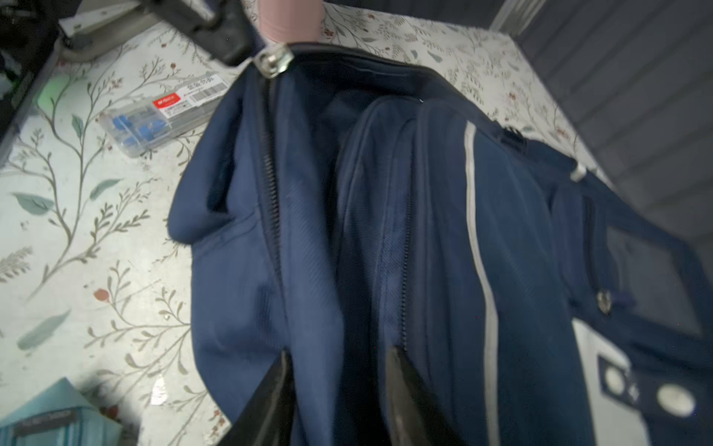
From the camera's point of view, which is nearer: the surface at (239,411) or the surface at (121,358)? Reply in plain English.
Should be the surface at (239,411).

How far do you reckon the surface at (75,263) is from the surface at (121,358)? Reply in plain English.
Roughly 8.0 cm.

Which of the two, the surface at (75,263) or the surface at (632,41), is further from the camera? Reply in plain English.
It would be the surface at (632,41).

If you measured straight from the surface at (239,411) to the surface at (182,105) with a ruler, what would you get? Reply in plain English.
approx 26.2 cm

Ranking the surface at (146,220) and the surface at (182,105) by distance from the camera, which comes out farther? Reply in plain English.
The surface at (182,105) lies farther out.

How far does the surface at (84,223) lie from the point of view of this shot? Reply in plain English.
The surface at (84,223) sits about 20.3 cm away.

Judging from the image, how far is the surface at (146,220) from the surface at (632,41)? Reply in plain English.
It's about 67.9 cm.

